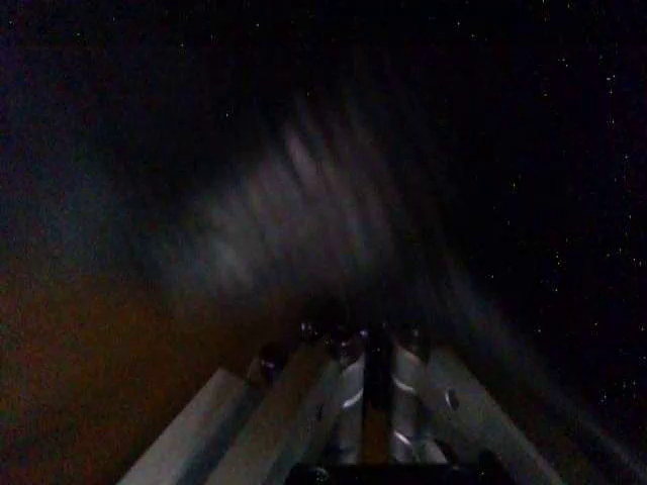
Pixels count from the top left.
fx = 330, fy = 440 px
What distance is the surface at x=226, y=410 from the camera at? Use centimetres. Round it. The camera is 7 centimetres from the surface at x=226, y=410.
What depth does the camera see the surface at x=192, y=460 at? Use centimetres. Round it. 6 centimetres, roughly.
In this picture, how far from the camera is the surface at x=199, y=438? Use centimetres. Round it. Looks like 6 centimetres.
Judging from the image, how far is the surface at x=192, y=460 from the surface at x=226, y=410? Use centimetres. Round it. Roughly 1 centimetre in a straight line.
